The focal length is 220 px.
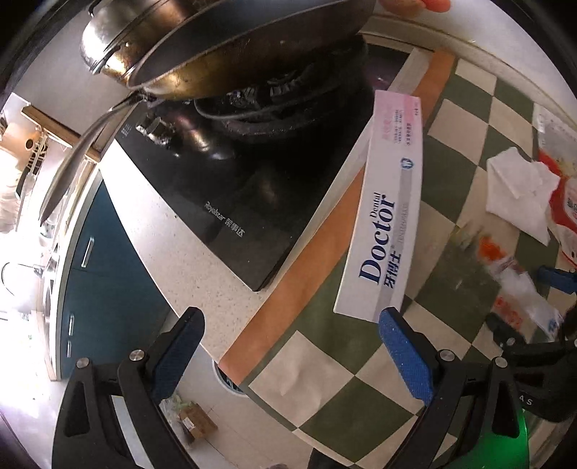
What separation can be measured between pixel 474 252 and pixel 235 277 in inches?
9.05

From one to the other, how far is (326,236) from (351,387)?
0.136 meters

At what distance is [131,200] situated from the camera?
1.111 ft

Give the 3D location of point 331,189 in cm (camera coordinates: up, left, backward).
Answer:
(5.3, -3.9, -20.3)

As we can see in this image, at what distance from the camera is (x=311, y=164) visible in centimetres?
21.6

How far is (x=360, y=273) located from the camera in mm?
156

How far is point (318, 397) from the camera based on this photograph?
6.38 inches

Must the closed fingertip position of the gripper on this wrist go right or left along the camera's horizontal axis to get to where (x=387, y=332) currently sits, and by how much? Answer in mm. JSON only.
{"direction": "right", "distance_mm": 51}

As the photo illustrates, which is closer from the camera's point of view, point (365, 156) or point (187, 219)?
point (365, 156)

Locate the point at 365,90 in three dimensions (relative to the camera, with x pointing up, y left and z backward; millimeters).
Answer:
(191, -93, -212)

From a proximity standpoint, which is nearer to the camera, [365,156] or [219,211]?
[365,156]

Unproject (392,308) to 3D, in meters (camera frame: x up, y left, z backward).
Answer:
(-0.034, -0.056, -0.108)

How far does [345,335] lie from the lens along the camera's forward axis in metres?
0.170

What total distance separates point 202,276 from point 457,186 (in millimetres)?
279

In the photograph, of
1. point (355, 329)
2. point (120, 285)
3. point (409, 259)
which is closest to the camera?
point (409, 259)

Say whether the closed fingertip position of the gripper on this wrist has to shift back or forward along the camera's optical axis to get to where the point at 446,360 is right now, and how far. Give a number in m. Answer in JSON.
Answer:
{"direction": "back", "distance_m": 0.071}

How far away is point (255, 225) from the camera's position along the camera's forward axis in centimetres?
22.2

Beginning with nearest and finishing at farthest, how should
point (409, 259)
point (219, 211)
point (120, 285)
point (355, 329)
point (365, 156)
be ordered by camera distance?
point (409, 259) < point (355, 329) < point (365, 156) < point (219, 211) < point (120, 285)

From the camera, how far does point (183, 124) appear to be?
32.6cm

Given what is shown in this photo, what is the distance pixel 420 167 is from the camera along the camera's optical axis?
0.158 metres

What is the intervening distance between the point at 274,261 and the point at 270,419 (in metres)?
1.099

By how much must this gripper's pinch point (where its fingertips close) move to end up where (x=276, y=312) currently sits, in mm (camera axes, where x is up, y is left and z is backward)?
(-26, 13, -64)

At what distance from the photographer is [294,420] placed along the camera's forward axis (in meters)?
0.162

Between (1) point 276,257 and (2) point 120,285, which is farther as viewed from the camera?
(2) point 120,285

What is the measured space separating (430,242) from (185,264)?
262 millimetres

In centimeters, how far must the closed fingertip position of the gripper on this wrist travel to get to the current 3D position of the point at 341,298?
4.6

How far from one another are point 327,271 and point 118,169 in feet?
1.865
